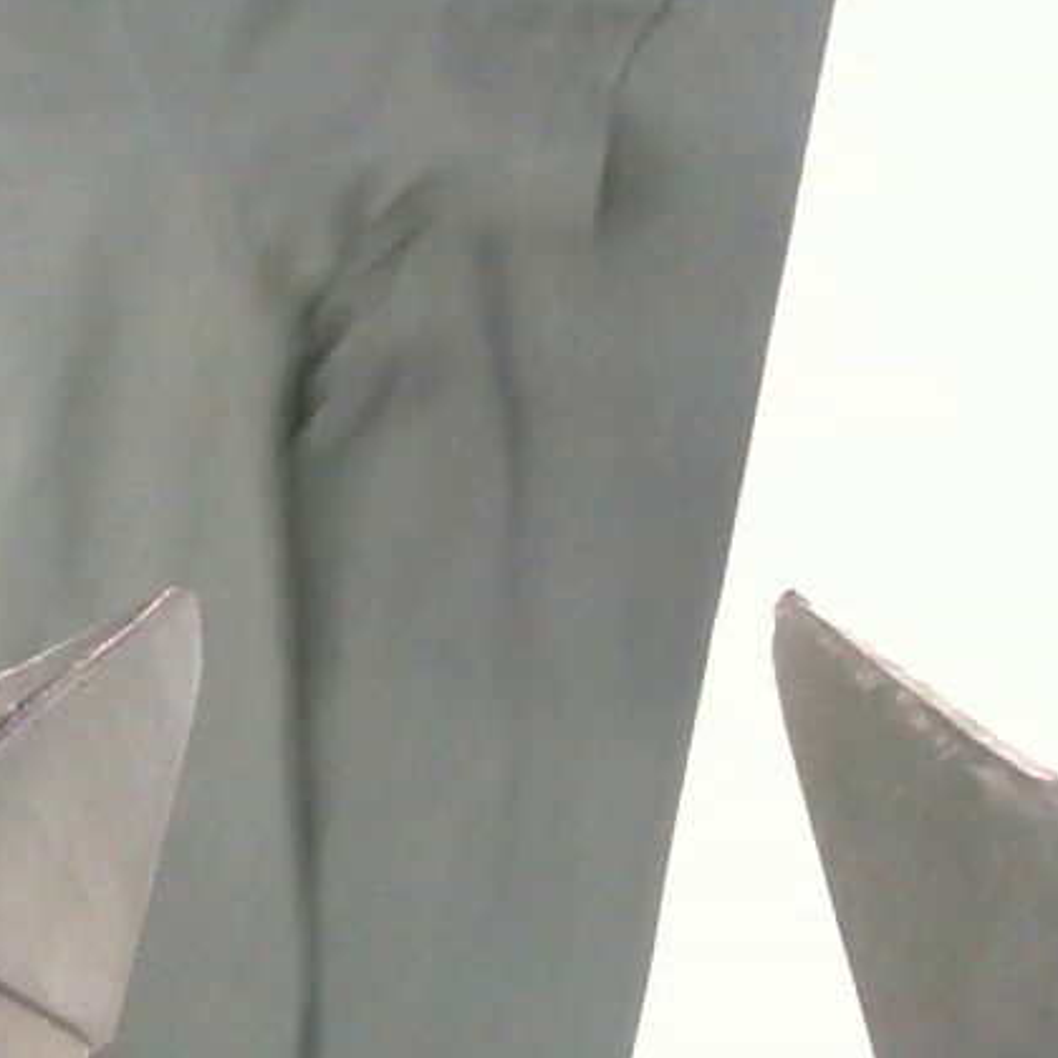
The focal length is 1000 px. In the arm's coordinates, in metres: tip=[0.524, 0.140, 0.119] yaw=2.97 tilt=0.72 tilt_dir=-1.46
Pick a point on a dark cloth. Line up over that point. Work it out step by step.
Dark cloth: pixel (374, 188)
Going straight down, the gripper lands at: (590, 485)
Gap right in the picture ≈ -0.056 m
Gap up in the picture ≈ 0.075 m
Picture right, in the arm's axes = (cos(yaw), sin(yaw)) = (cos(2.97), sin(2.97)) = (-0.985, 0.171)
Picture up, in the arm's axes = (-sin(yaw), cos(yaw)) = (-0.171, -0.985)
Move = gap right × picture right + gap up × picture up = -0.056 × (-0.985, 0.171) + 0.075 × (-0.171, -0.985) = (0.042, -0.083) m
Target = tip + move = (0.524, 0.140) + (0.042, -0.083) = (0.566, 0.057) m
Distance to move = √(0.042² + (-0.083)²) = 0.093 m
Lined up before the move (within 0.02 m)? 0.093 ≥ 0.02, so no
